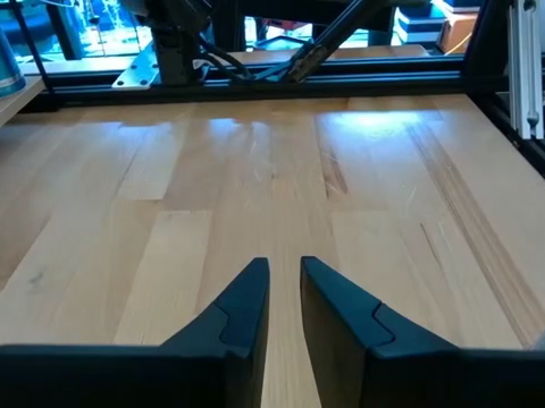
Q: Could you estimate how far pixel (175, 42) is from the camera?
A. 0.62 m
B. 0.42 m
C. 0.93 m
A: B
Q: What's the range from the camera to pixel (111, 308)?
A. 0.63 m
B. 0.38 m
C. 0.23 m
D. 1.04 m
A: C
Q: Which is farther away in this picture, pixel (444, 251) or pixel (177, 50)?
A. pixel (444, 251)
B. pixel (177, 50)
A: B
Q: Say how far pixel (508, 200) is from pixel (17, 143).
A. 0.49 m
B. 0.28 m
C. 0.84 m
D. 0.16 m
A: A
